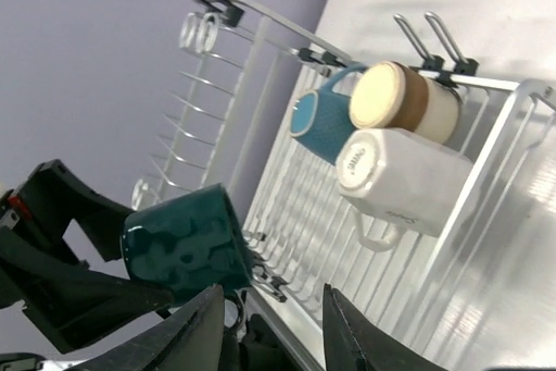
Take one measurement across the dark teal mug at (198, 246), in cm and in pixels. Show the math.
Actual span ~ 9.1 cm
Edges: (127, 270), (241, 232)
Apparent span = sqrt((241 - 127)**2 + (270 - 232)**2) = 120 px
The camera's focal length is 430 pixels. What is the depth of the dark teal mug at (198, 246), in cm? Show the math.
Depth = focal length * actual span / apparent span = 430 * 9.1 / 120 = 32.6 cm
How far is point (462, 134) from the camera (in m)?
0.455
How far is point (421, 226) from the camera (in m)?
0.375
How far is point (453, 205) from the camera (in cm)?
35.6
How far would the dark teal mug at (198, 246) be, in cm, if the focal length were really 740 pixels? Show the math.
Depth = focal length * actual span / apparent span = 740 * 9.1 / 120 = 56.1 cm
